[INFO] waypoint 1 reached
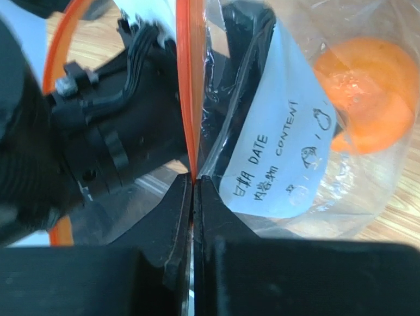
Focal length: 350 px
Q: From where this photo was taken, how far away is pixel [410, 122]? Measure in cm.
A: 27.6 centimeters.
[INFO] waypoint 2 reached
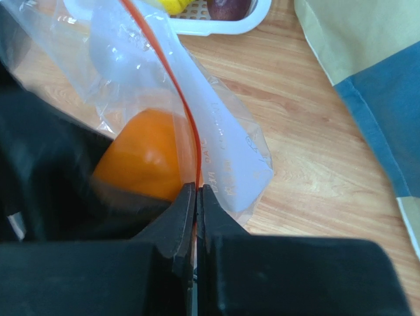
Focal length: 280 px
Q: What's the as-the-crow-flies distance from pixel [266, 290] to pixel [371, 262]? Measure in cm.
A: 1.3 centimeters.
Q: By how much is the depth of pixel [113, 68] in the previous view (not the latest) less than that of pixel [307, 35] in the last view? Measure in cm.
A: 19.8 centimeters.
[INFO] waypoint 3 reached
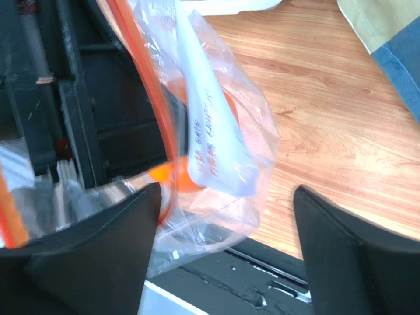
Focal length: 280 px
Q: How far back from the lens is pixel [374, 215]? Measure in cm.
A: 37.5 centimeters.
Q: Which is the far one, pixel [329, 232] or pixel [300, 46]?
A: Pixel [300, 46].
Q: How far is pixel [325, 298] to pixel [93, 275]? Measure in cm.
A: 7.7 centimeters.
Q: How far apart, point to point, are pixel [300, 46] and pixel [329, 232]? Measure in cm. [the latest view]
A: 36.9 centimeters.
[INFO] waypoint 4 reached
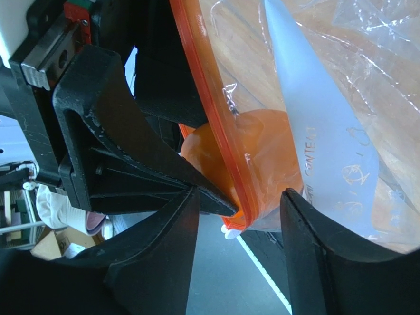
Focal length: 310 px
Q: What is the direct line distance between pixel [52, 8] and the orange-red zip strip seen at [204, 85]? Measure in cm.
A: 6.2 centimeters.
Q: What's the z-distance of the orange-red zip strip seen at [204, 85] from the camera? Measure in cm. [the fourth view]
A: 13.7 centimeters.
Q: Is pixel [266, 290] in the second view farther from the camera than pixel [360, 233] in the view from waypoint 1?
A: Nope.
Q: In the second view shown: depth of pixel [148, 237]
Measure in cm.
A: 7.9 centimeters.
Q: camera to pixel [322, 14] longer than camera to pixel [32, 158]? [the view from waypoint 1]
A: Yep.
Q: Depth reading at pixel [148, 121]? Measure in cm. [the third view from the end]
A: 14.9 centimeters.
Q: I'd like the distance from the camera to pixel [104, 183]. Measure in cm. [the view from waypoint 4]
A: 14.8 centimeters.
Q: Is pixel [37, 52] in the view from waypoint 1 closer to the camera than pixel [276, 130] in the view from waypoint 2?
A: Nope.
